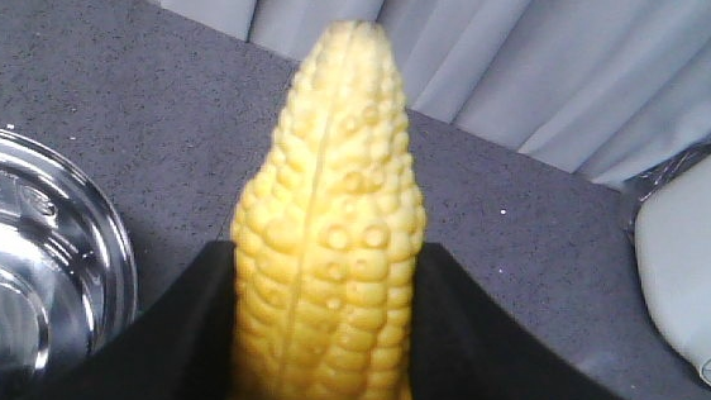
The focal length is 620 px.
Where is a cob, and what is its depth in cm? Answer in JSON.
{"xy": [328, 228], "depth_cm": 10.6}
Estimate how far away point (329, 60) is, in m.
0.113
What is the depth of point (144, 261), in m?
0.500
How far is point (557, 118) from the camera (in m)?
0.660
